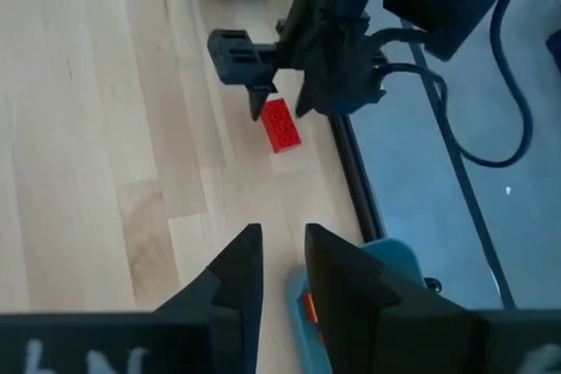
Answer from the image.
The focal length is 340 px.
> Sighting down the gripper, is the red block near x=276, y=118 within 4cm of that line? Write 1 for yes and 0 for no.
1
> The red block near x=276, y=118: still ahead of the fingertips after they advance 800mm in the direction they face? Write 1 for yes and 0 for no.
0
